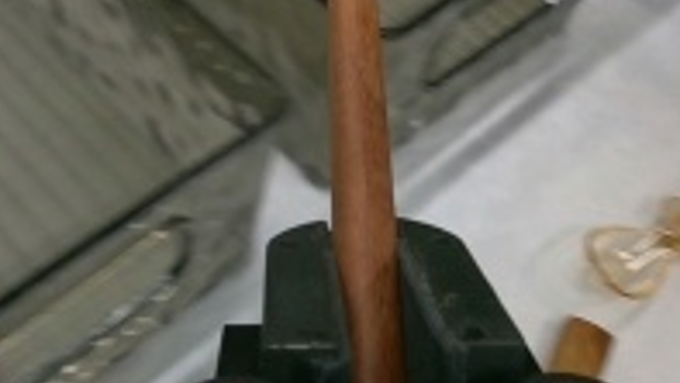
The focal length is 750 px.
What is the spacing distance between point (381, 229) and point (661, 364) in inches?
7.20

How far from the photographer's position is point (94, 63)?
0.838 feet

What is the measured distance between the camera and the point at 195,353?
220 mm

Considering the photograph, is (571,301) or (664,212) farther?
(664,212)

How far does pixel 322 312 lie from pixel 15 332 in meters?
0.095

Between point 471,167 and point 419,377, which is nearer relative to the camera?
point 419,377

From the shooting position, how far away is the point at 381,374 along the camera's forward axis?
0.087 meters

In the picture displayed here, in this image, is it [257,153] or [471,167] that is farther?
[471,167]

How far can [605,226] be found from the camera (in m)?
0.275

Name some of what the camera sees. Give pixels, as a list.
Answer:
- brown chopstick (360, 163)

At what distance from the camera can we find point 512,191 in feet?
0.908

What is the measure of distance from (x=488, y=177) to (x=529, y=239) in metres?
0.028

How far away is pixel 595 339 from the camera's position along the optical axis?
237mm

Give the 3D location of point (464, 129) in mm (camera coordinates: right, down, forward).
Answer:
(47, -23, 289)

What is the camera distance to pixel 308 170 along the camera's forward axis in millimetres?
260

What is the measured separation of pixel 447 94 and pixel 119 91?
0.115 metres

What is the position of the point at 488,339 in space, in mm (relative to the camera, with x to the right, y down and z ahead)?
(15, 15, 76)

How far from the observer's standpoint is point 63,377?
0.189 meters
